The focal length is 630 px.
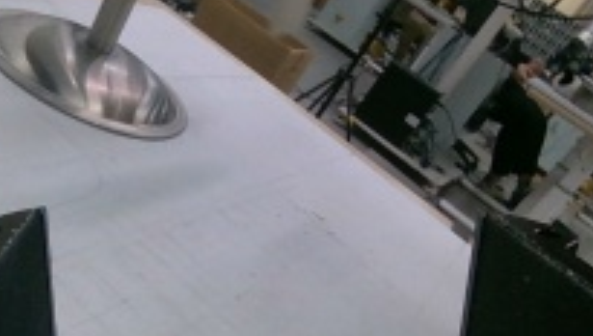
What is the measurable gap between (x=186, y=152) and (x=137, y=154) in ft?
0.159

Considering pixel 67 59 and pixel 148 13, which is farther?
pixel 148 13

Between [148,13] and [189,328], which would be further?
[148,13]

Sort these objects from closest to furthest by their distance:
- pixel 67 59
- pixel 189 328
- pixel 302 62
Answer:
pixel 189 328 < pixel 67 59 < pixel 302 62

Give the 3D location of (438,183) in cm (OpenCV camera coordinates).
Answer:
(67.0, 8.5, 319.9)

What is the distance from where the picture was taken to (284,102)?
24.62 inches

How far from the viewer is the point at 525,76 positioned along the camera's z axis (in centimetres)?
310.0

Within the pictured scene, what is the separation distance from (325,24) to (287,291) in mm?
4816

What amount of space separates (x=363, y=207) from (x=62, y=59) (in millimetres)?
251

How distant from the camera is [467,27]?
3500mm

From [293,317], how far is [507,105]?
3.469 m

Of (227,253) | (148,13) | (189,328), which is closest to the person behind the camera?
(189,328)

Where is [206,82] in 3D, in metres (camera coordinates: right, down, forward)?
(-0.078, -0.072, 0.538)

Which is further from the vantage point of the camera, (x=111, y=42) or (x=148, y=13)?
(x=148, y=13)

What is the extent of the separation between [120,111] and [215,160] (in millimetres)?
71

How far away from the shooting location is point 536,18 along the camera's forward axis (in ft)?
10.941

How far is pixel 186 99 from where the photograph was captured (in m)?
0.472

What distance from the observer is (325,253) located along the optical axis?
1.281ft

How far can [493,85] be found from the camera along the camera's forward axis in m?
3.405

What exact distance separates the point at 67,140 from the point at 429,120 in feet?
9.689

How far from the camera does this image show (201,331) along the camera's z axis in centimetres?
25.4

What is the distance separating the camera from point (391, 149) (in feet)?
10.427

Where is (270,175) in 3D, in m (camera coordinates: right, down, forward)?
(-0.020, 0.006, 0.444)
